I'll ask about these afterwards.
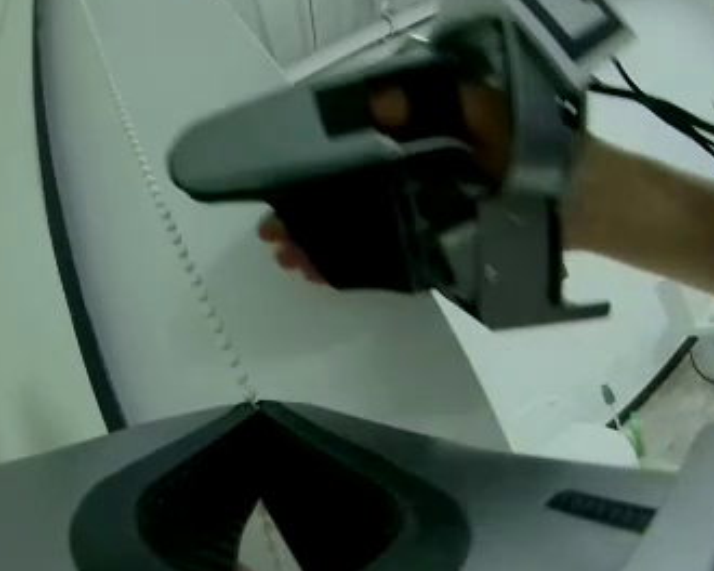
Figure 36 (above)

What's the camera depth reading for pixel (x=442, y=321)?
8.7 inches.
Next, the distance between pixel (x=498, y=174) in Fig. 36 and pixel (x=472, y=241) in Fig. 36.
0.9 inches.
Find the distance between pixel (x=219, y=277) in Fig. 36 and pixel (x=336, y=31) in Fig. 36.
96.0 inches.
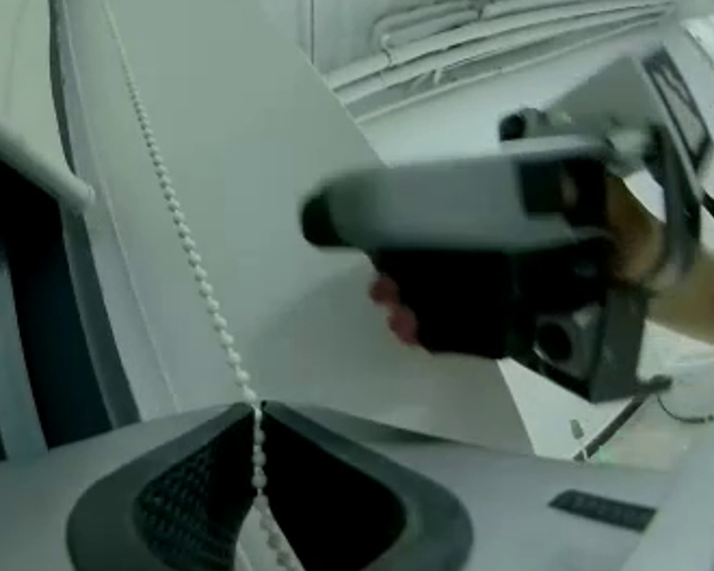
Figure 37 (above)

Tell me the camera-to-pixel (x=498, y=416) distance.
8.8 inches.
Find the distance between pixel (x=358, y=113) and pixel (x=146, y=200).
87.1 inches.
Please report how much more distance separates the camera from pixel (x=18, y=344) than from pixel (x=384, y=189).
1.0 inches.
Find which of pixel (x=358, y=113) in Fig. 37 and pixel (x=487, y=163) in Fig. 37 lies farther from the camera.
Pixel (x=358, y=113) in Fig. 37.
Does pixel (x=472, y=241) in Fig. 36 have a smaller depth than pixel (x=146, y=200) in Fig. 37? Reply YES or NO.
YES.
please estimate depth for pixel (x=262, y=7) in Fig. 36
56.5 inches.
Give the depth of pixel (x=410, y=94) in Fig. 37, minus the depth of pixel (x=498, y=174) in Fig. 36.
84.9 inches.
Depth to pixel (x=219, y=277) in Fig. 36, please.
9.0 inches.
